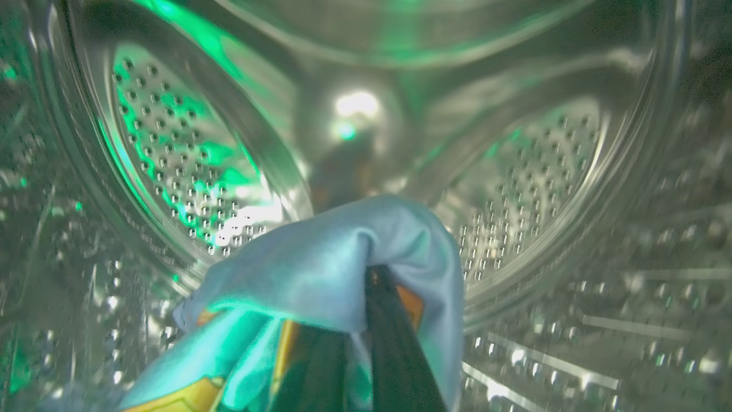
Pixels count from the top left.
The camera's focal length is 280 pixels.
What is the distance between the camera and the surface at x=66, y=280? Measure in centimetres. A rough figure will do.
Answer: I'd estimate 21 centimeters.
What is the distance between the camera and the surface at x=483, y=348? Measure in centimetres. A rough figure will do.
Answer: I'd estimate 27 centimeters.
What is the distance between the camera and the surface at x=494, y=342? Measure in centimetres. A rough figure will do.
Answer: I'd estimate 27 centimeters.
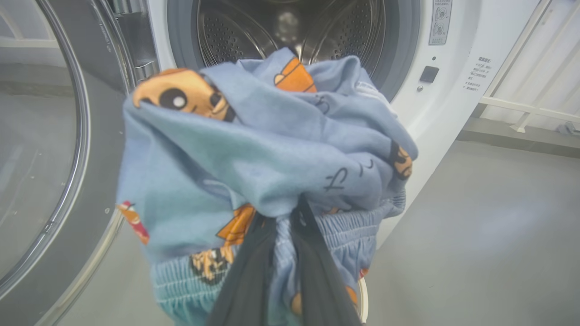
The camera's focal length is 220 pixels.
What is the distance between the camera and the surface at x=389, y=80? Measure in centimetres. A rough figure will do.
Answer: I'd estimate 32 centimeters.
What is the distance between the camera and the surface at x=531, y=118? Measure in centimetres. A rough figure will do.
Answer: I'd estimate 137 centimeters.
What is the distance between the camera and the surface at x=523, y=289? Measure in centimetres. A rough figure will do.
Answer: I'd estimate 56 centimeters.
